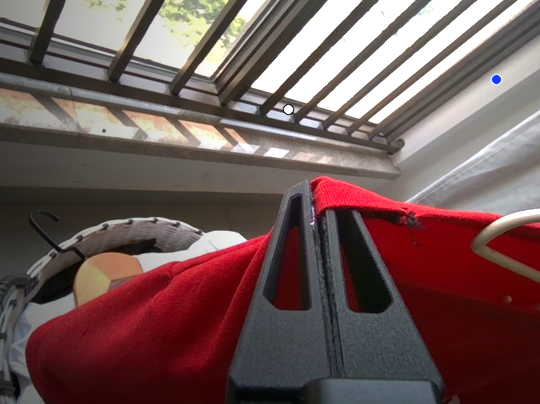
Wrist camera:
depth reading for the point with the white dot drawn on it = 1.089 m
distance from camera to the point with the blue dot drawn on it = 1.236 m
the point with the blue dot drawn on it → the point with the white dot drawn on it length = 0.692 m
